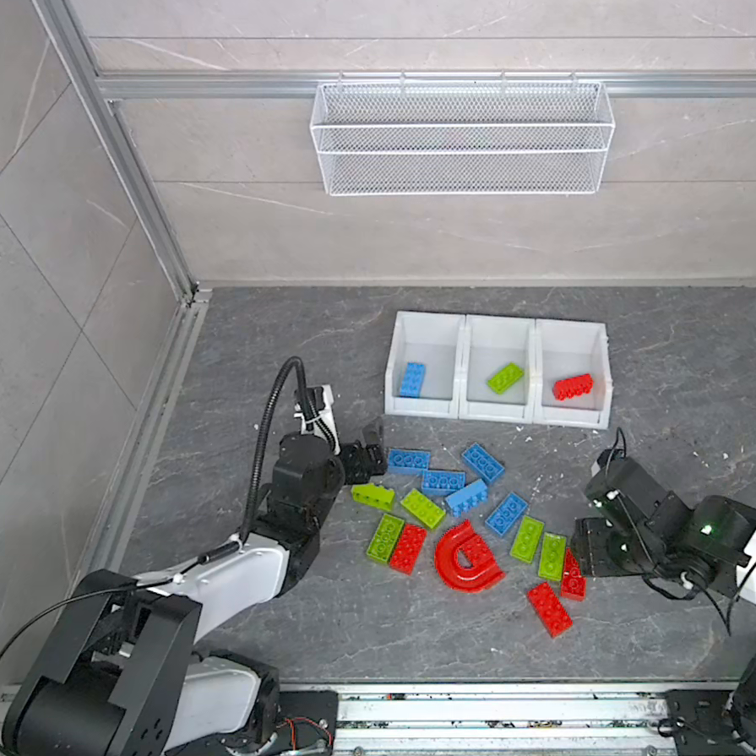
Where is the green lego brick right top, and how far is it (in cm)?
(503, 380), 107.4 cm
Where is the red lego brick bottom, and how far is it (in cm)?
(556, 620), 81.7 cm
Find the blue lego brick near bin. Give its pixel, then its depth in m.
(412, 379), 1.069 m
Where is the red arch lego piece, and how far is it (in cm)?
(462, 558), 88.5 cm
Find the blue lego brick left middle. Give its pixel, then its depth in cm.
(399, 461), 96.3 cm
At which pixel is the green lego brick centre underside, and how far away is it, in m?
(526, 541), 0.901 m
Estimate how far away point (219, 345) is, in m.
1.144
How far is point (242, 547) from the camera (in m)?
0.596
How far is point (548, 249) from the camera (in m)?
1.213
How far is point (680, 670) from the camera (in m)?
0.797
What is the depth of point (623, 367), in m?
1.108
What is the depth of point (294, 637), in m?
0.821
